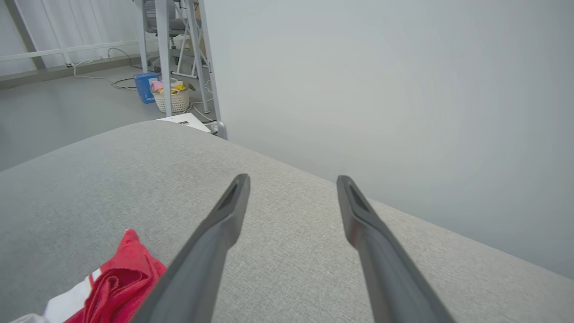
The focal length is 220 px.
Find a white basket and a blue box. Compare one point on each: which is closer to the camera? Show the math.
White basket: at (180, 99), depth: about 149.9 cm
Blue box: at (146, 79), depth: about 165.0 cm
Depths: 149.9 < 165.0
Closer to the camera: white basket
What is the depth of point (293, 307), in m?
0.216
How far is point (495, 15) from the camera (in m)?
0.306
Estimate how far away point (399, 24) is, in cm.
38.4
